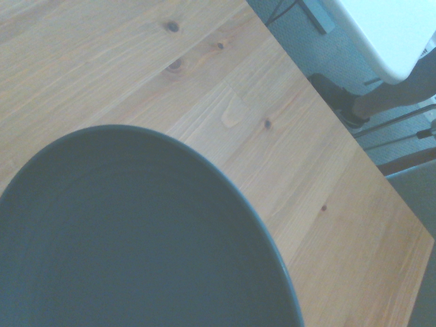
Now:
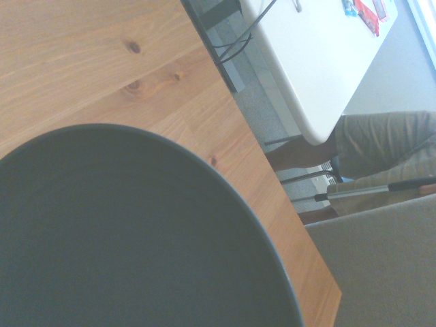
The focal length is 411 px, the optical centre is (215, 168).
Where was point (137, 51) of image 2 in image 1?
[176, 29]
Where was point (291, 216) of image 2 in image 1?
[366, 166]
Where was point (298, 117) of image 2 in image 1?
[369, 58]
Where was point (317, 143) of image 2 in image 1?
[396, 81]
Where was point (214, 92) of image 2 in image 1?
[263, 52]
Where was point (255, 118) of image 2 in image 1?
[350, 57]
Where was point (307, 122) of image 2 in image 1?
[381, 62]
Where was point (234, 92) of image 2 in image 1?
[324, 34]
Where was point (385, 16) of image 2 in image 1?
out of view
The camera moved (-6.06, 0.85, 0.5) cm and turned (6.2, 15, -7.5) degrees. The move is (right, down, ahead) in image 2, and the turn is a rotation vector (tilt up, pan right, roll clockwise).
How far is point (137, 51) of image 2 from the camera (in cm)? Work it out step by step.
Match in image 1: (176, 29)
Lens distortion: small
Without the rotation = (176, 29) rotated by (-6.2, -15, 7.5) degrees = (82, 60)
Disparity in x = 82 - 137 = -55 px
Pixels from centre = 82 - 215 = -133 px
Depth = (focal length · move right - pixels from centre · move ahead) / disparity = (411 · (-6.06) - (-133) · 0.5) / (-55) = (-2490.66 - (-66.5)) / (-55) = -2424.16 / (-55) = 44.1 cm
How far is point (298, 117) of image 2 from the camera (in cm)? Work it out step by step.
Match in image 1: (369, 58)
Lens distortion: small
Without the rotation = (369, 58) rotated by (-6.2, -15, 7.5) degrees = (262, 122)
Disparity in x = 262 - 298 = -36 px
Pixels from centre = 262 - 215 = 47 px
Depth = (focal length · move right - pixels from centre · move ahead) / disparity = (411 · (-6.06) - 47 · 0.5) / (-36) = (-2490.66 - 23.5) / (-36) = -2514.16 / (-36) = 69.8 cm
